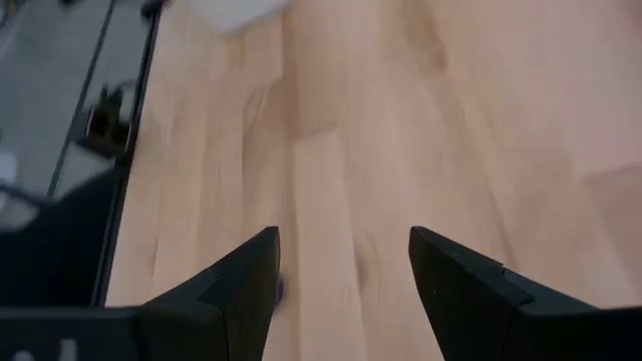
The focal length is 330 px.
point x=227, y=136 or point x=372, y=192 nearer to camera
Point x=372, y=192

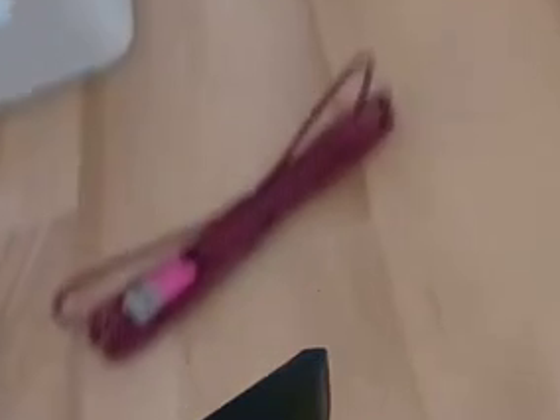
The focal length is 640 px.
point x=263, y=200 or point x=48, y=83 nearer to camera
Point x=263, y=200

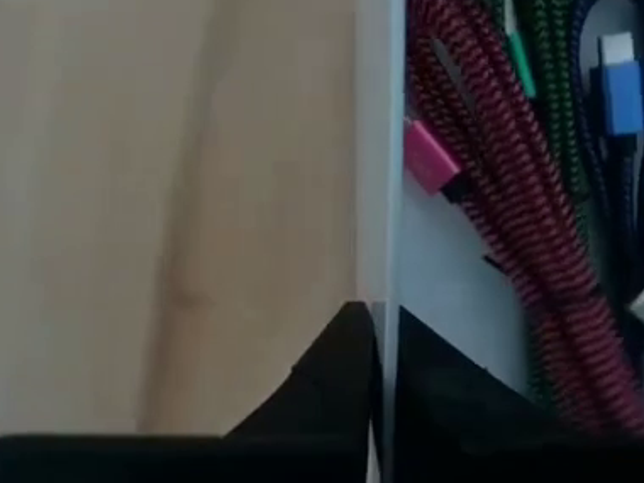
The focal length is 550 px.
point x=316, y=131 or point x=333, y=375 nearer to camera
Point x=333, y=375

